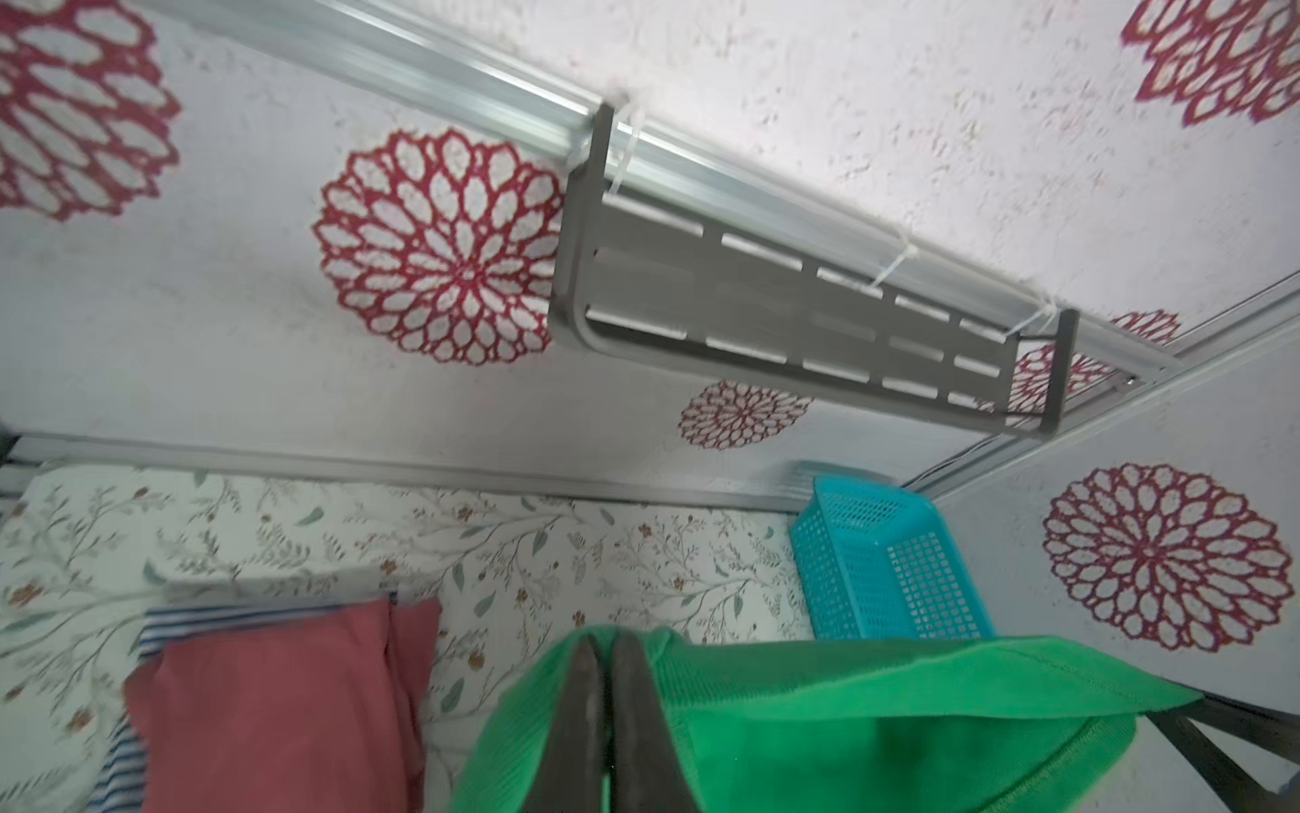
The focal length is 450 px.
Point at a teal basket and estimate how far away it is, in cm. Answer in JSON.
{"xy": [887, 585], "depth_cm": 72.1}
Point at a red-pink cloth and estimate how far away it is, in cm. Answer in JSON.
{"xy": [273, 718], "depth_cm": 33.3}
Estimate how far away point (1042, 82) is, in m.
0.287
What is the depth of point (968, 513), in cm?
75.6
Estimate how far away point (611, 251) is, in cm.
26.6
